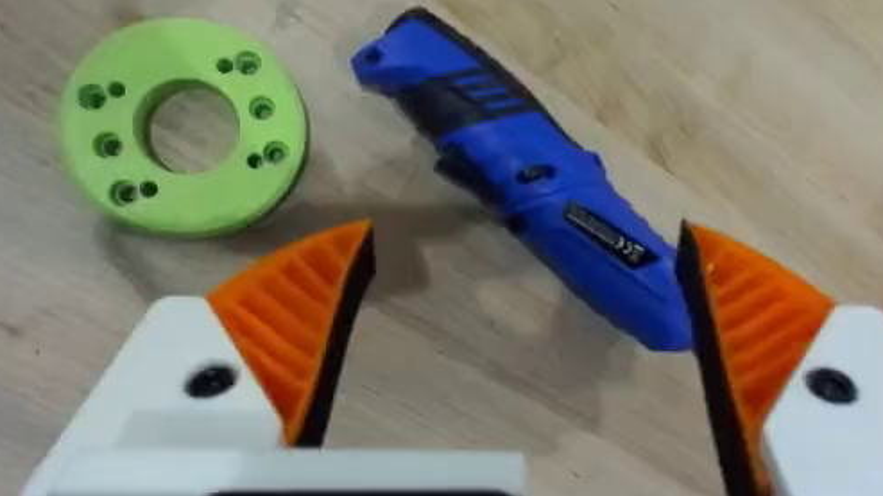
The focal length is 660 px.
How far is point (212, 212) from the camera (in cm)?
24.6
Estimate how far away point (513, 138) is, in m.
0.25
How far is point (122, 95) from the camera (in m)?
0.24
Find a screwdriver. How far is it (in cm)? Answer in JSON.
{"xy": [532, 197], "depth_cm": 25.1}
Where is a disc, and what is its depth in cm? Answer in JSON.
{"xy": [185, 126], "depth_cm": 26.1}
